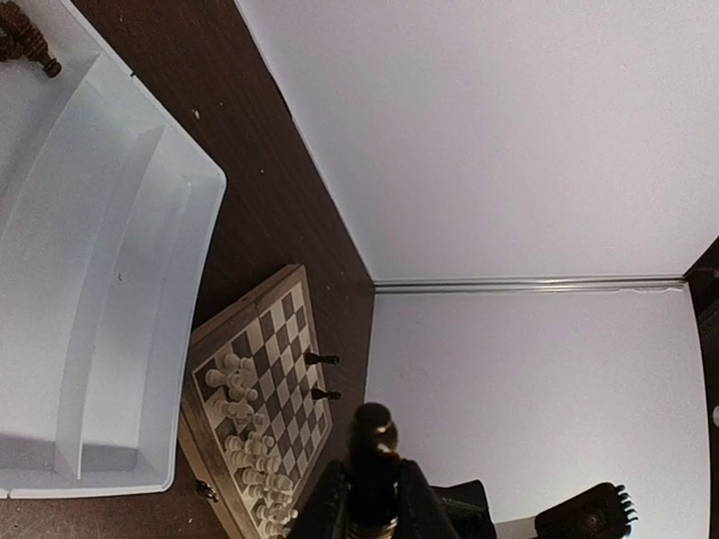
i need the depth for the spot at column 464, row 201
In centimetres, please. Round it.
About 74 centimeters.
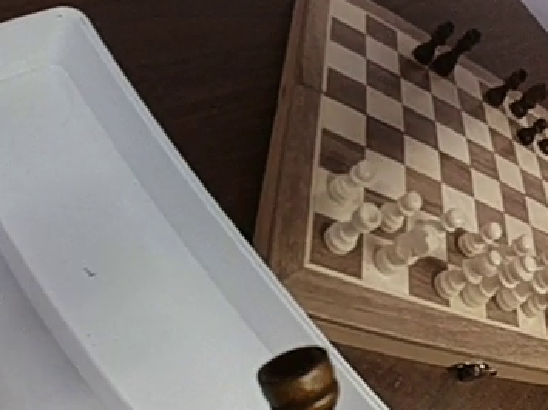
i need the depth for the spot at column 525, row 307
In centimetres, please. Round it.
About 31 centimeters.
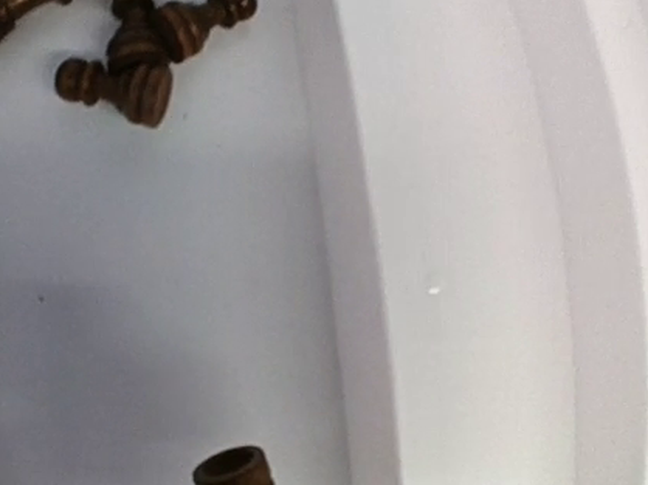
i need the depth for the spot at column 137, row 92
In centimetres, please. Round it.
About 11 centimeters.
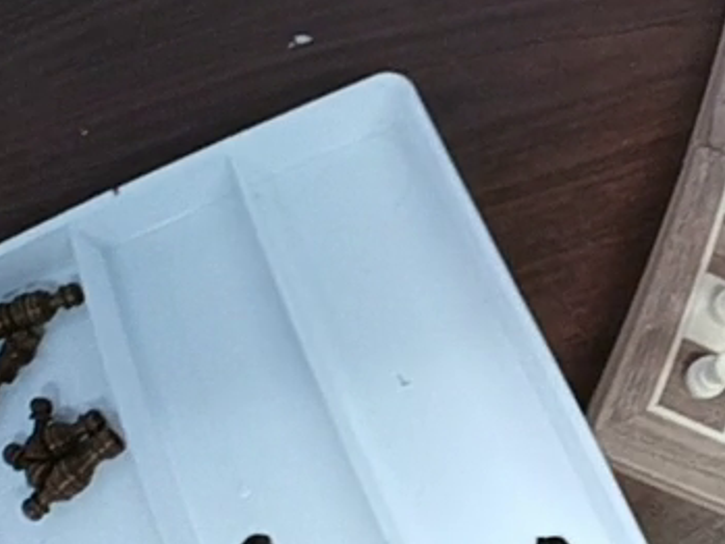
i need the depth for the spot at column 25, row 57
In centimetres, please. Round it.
About 37 centimeters.
